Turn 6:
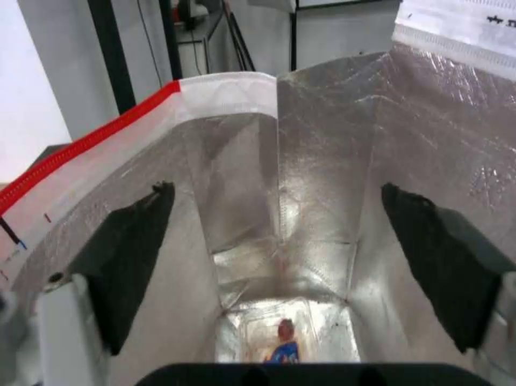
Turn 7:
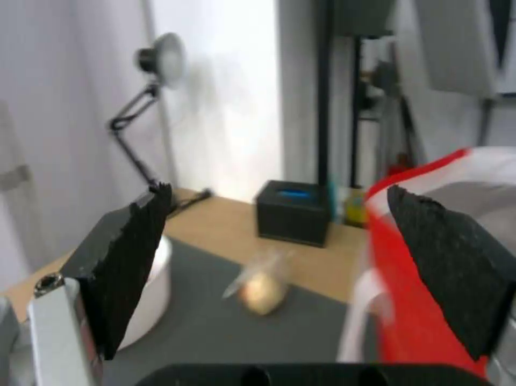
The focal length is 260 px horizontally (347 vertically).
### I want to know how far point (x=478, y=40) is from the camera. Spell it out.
forty-nine inches

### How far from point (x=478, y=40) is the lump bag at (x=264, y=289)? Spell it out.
fifty-six inches

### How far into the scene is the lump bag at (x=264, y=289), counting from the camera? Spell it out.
twenty-one inches

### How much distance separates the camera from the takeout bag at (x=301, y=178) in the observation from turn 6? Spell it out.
twelve inches

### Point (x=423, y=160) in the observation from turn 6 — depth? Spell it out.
nine inches

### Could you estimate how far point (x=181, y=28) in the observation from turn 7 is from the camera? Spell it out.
thirty-seven inches

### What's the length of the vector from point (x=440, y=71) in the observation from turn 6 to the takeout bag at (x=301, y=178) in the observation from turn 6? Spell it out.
six inches

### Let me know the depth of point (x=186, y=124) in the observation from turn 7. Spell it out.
forty-two inches

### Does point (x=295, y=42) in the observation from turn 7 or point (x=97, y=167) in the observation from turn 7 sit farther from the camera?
point (x=97, y=167) in the observation from turn 7

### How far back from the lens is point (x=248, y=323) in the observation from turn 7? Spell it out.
twenty-two inches

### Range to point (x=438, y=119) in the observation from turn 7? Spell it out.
ninety-eight inches

